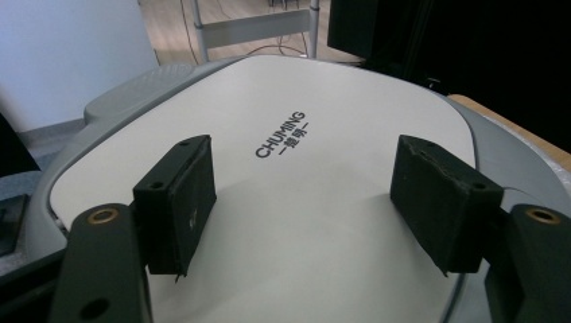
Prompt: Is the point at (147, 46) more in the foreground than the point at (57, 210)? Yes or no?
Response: No.

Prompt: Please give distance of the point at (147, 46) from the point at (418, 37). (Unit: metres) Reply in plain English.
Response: About 1.30 metres.

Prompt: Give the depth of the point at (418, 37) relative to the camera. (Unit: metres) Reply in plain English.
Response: I'd estimate 1.38 metres.

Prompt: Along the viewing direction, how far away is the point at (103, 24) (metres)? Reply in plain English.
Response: It's roughly 1.27 metres from the lens.

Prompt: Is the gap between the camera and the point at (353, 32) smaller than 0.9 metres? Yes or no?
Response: No.

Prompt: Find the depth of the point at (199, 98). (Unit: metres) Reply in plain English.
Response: It's about 0.16 metres away.

